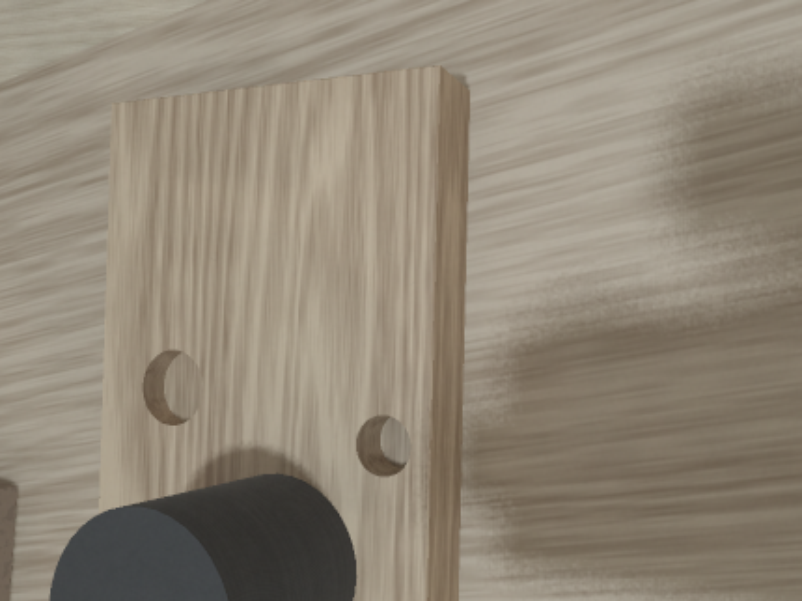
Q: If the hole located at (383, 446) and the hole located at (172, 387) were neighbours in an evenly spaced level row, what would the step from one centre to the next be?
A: 7.2 cm.
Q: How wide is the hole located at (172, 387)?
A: 2.2 cm.
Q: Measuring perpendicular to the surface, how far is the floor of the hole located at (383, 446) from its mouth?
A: 1.4 cm.
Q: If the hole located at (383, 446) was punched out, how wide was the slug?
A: 1.6 cm.
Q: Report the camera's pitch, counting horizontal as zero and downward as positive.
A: 63°.
